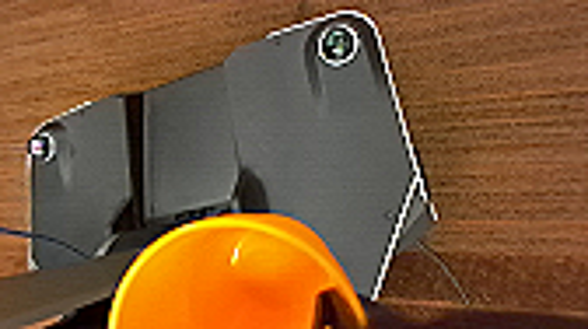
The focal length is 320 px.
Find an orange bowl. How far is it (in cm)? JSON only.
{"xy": [229, 274], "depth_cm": 15.0}
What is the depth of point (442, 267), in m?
0.59
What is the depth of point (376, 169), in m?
0.40
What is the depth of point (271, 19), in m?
0.62
